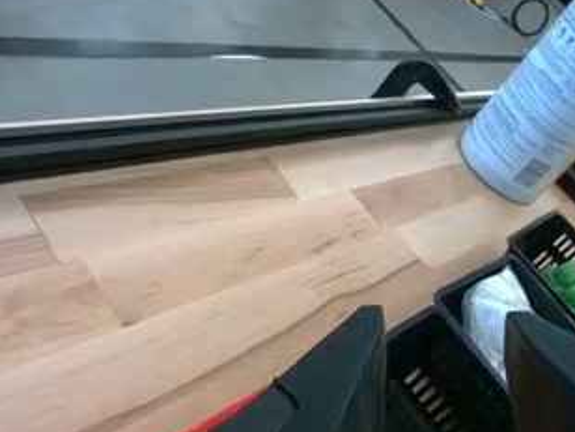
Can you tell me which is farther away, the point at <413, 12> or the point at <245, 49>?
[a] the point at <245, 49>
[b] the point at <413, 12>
[b]
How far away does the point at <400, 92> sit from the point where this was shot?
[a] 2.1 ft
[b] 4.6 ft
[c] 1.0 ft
[a]
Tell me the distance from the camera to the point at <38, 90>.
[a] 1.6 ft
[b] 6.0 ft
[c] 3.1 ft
[b]
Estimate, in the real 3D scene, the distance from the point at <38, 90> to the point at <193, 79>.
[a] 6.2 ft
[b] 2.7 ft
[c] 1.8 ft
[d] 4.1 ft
[c]
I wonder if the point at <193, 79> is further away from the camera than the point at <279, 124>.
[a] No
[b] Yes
[b]
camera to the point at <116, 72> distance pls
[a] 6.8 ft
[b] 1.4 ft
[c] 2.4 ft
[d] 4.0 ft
[a]
